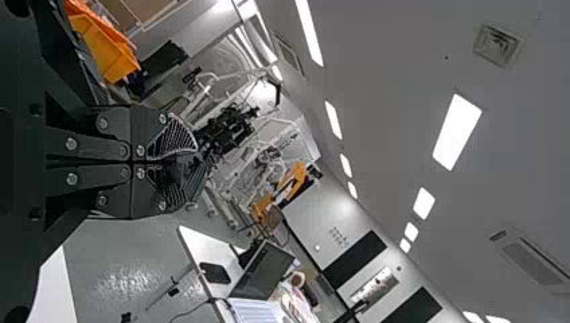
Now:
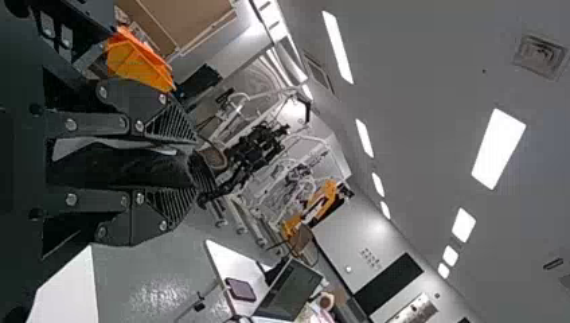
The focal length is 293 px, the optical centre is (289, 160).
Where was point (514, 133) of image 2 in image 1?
[471, 118]
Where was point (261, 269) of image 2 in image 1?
[234, 252]
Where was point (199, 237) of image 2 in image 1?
[169, 222]
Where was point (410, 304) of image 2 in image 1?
[374, 278]
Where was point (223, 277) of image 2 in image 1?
[198, 262]
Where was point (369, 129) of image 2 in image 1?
[338, 112]
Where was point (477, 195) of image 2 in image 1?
[436, 176]
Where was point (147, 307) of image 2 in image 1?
[117, 294]
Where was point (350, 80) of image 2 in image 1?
[320, 62]
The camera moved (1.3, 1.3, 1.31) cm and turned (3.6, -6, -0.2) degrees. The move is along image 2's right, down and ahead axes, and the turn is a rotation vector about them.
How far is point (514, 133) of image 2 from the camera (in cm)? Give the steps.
Same point in image 1: (471, 118)
Lens distortion: small
Without the rotation = (471, 118) rotated by (-3.6, 6, 0.2) degrees = (515, 135)
Shift in y = 135 − 133 = 2 px, too small to triangulate
Depth by eye ≈ 230.3 cm
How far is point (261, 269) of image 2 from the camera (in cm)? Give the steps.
Same point in image 1: (234, 252)
Lens distortion: small
Without the rotation = (234, 252) rotated by (-3.6, 6, 0.2) degrees = (264, 271)
Shift in x = 264 − 261 = 3 px, too small to triangulate
Depth by eye ≈ 138.8 cm
